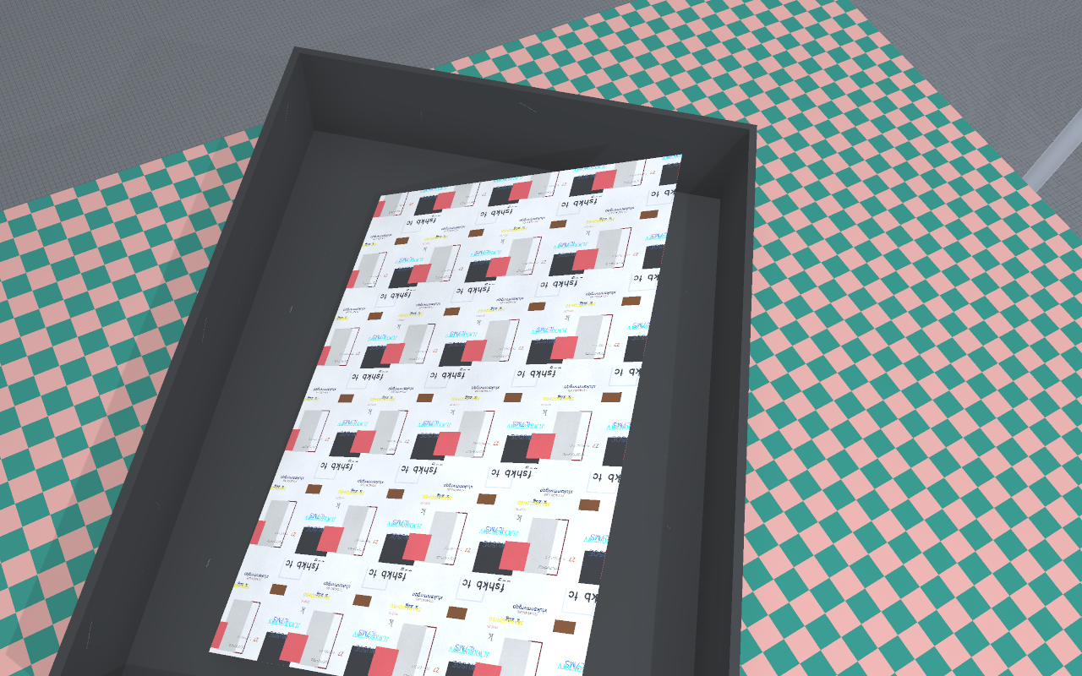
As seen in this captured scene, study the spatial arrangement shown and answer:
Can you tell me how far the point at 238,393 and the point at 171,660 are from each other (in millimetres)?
152

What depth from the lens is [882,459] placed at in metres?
0.564

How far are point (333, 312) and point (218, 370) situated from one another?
8.0 centimetres

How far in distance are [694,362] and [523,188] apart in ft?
0.504

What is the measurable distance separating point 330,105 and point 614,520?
33.5 centimetres

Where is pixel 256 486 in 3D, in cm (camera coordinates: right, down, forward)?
(-16.0, 8.4, 51.8)

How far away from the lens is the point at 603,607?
1.647 ft

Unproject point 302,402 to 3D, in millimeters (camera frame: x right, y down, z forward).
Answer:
(-142, 38, 545)

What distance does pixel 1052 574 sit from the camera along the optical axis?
1.763 feet

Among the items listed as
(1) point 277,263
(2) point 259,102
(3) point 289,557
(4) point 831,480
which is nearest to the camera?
(3) point 289,557

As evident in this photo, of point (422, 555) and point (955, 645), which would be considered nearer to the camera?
point (422, 555)

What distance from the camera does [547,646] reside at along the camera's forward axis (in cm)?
39.3

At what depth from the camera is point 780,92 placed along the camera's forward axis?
710 mm

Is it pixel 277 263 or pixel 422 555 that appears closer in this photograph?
pixel 422 555

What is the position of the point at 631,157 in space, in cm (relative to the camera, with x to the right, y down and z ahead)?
(6.2, -12.3, 62.5)

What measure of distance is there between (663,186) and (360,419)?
0.692 ft

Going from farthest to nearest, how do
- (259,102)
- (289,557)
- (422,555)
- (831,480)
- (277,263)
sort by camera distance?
(259,102) > (277,263) > (831,480) > (289,557) > (422,555)

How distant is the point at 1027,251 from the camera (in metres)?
0.654

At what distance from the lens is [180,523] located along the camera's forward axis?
19.83 inches

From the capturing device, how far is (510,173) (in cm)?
64.3

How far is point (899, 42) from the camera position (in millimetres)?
1782

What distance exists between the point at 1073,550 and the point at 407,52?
1394 millimetres
